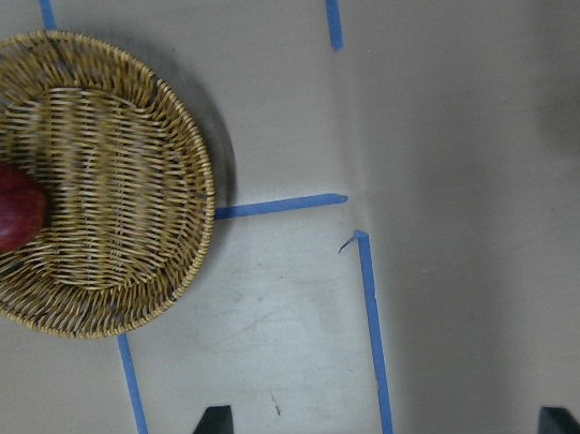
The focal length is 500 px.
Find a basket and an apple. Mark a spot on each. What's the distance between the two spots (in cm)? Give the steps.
Basket: pixel (82, 115), depth: about 42.9 cm
Apple: pixel (17, 203), depth: about 40.3 cm
Offset across the image: about 8.7 cm
Depth offset = 42.9 - 40.3 = 2.6 cm
Straight-line distance = sqrt(offset across the image^2 + depth offset^2) = sqrt(8.7^2 + 2.6^2) = 9.1 cm
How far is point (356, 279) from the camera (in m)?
0.447
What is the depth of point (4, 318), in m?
0.480
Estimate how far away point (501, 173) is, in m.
0.419
